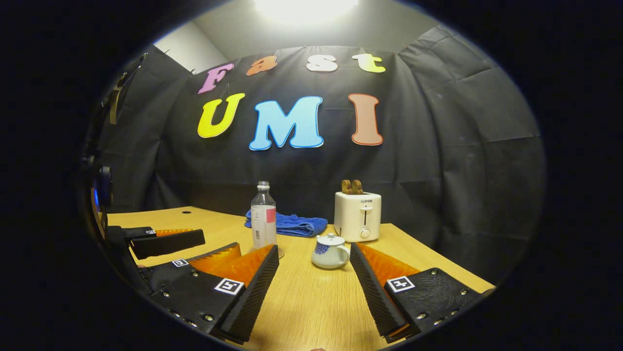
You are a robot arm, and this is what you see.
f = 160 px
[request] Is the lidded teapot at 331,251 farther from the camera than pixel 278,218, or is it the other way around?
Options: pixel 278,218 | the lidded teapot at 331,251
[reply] pixel 278,218
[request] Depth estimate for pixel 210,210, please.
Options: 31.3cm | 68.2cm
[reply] 68.2cm
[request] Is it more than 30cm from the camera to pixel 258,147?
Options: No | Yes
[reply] Yes
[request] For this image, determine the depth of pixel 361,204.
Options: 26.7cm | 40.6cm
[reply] 40.6cm
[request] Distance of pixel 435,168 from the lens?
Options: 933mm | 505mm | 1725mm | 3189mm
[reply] 505mm
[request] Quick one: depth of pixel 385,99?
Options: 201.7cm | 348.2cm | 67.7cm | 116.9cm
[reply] 67.7cm
